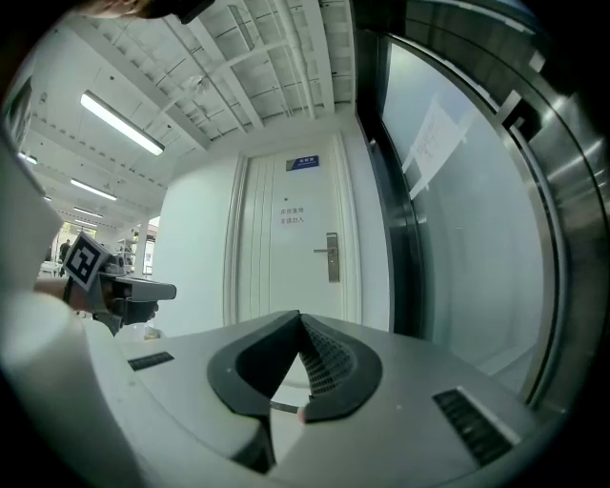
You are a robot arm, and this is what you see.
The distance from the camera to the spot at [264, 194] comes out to 1199 millimeters.
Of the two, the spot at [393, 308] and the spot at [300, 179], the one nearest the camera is the spot at [393, 308].
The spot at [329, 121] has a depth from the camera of 1191 millimeters.
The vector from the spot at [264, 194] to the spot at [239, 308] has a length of 974 millimeters.
